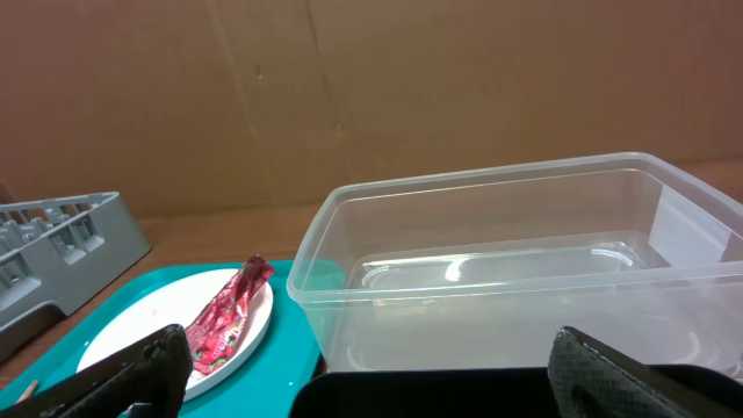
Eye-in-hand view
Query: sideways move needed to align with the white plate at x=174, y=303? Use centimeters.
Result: 22.8 left
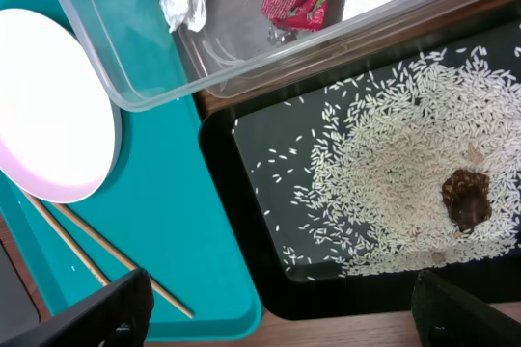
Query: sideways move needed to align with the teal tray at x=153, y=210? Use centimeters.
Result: 13.4 left
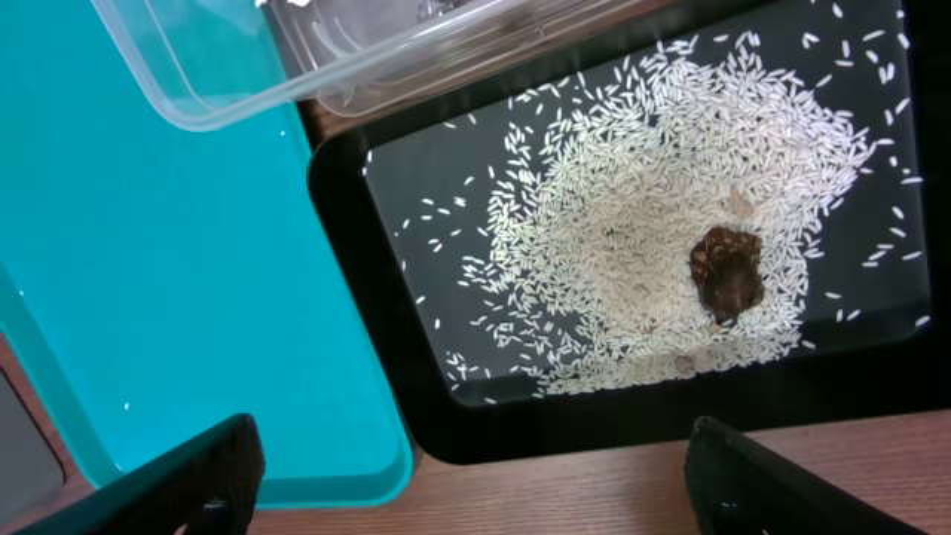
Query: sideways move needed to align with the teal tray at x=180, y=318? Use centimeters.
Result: 20.4 left
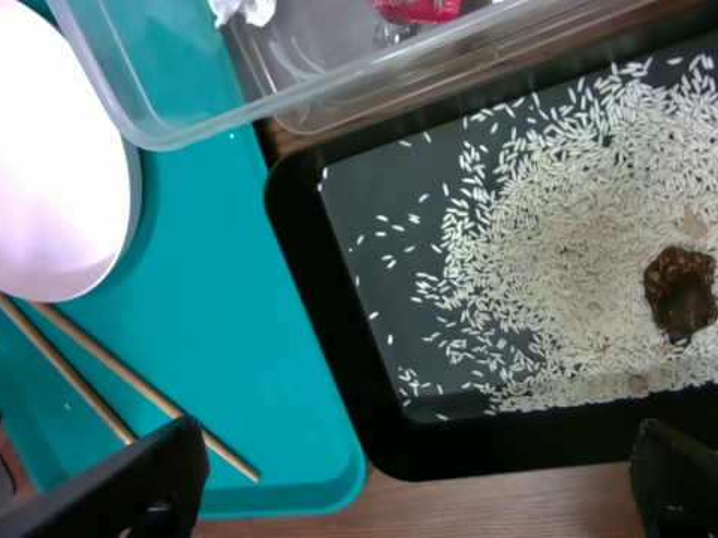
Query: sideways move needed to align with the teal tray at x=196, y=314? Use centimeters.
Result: 14.6 left
